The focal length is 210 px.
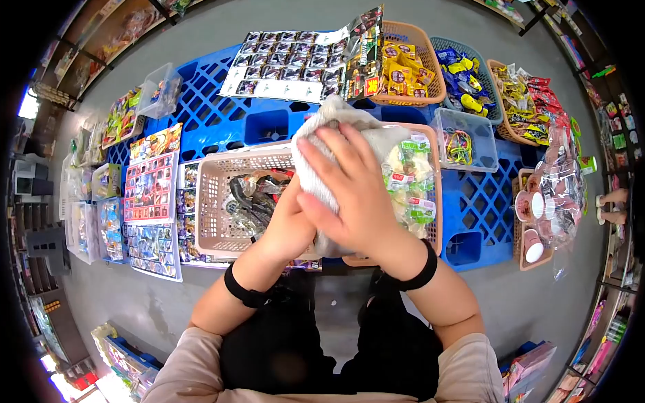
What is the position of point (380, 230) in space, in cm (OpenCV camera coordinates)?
(5.9, 2.9, 20.9)

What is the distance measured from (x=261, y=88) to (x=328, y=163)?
0.532m

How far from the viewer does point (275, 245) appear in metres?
0.224

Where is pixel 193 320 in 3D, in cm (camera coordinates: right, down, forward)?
(-20.0, 18.1, 24.2)

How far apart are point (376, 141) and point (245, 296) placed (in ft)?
0.824

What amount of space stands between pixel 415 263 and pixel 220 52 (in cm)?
90.1

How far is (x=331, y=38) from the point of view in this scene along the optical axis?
55.9 cm

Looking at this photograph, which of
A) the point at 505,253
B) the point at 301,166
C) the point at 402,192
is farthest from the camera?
the point at 505,253

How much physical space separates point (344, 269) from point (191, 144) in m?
0.668

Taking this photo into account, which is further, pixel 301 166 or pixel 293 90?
pixel 293 90

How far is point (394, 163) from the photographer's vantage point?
45.7cm

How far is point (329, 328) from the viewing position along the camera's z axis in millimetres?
650

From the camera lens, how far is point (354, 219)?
0.661ft

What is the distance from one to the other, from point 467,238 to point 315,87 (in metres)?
0.695

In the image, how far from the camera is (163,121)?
1.976 feet

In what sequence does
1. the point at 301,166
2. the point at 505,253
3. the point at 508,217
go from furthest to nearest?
1. the point at 508,217
2. the point at 505,253
3. the point at 301,166

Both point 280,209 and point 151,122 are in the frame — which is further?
point 151,122

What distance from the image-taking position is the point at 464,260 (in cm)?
56.9

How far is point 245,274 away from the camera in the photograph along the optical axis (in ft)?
0.774

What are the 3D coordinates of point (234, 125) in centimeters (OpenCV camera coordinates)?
(-27.4, -24.0, 58.6)

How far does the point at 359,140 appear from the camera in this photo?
0.211m

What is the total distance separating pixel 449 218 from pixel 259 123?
0.618m

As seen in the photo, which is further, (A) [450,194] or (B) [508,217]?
(B) [508,217]
